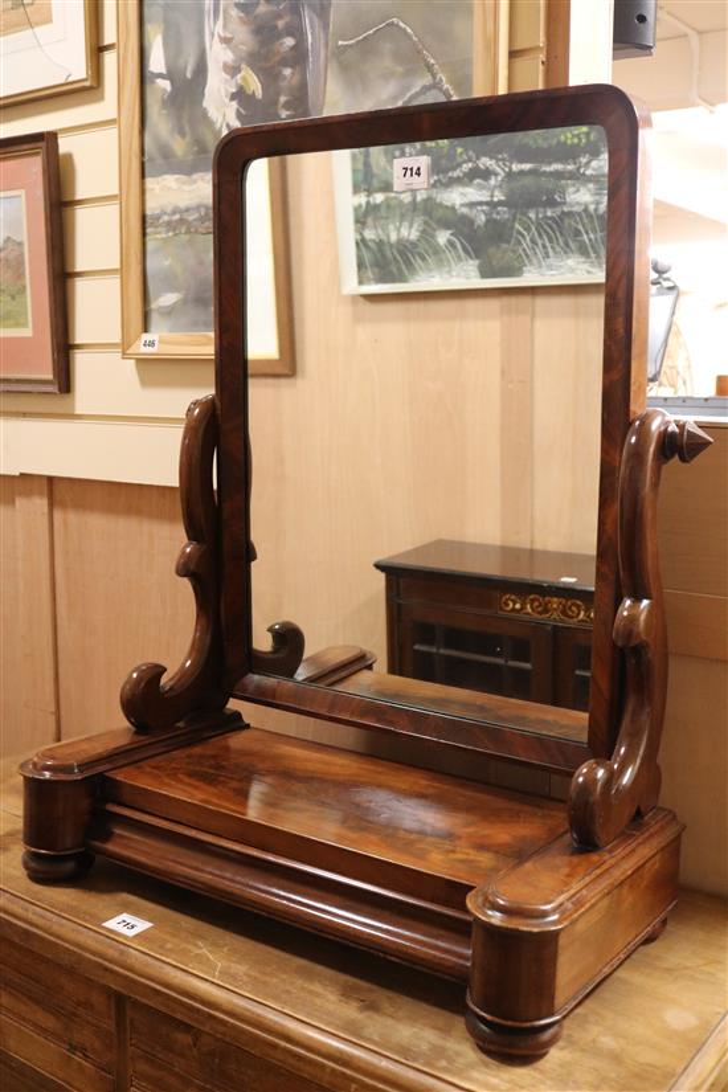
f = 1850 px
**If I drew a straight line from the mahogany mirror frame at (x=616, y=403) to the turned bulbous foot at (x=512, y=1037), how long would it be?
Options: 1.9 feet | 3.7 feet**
1.9 feet

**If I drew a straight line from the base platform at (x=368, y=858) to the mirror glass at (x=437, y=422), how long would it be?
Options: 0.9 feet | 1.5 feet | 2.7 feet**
1.5 feet

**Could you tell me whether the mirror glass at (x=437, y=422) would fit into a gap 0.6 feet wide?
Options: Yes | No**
No

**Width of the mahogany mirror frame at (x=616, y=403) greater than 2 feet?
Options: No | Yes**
No

